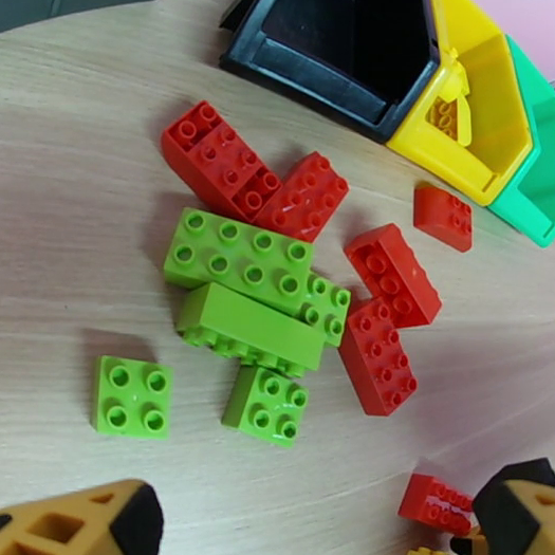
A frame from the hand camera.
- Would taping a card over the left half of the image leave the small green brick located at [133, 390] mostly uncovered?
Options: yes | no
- no
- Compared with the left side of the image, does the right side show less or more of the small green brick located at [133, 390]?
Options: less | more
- less
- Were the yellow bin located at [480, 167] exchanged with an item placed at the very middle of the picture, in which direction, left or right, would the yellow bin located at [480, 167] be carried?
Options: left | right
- left
